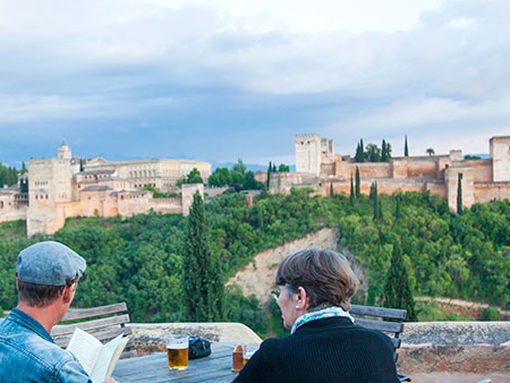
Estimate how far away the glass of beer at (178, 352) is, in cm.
245.7
